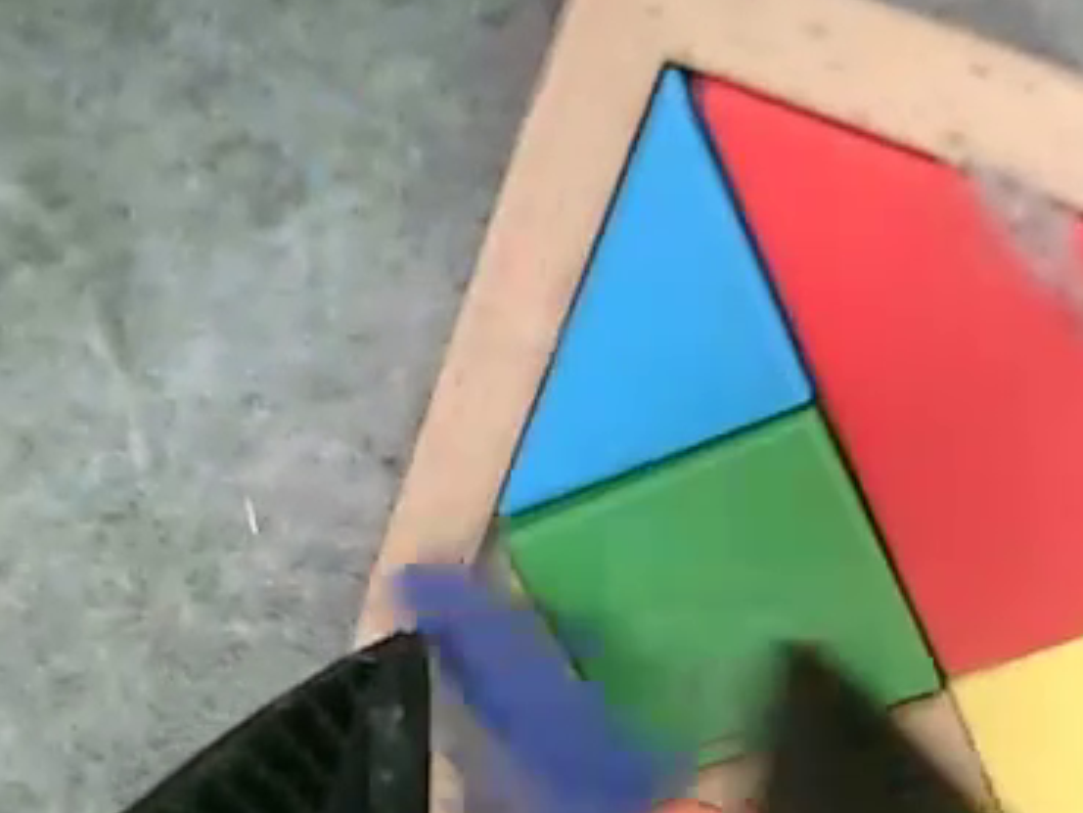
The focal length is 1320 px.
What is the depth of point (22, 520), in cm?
15.4
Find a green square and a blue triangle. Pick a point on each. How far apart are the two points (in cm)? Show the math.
Green square: pixel (691, 564), depth ≈ 13.7 cm
Blue triangle: pixel (676, 353), depth ≈ 12.9 cm
Difference in the image plane ≈ 2.1 cm
Depth difference = 13.7 - 12.9 = 0.8 cm
Total distance = √(difference in the image plane² + depth difference²) = √(2.1² + 0.8²) = 2.2 cm
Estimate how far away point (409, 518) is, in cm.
14.0
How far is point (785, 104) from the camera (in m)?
0.117
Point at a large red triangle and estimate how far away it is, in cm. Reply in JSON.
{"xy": [1069, 482], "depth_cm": 12.9}
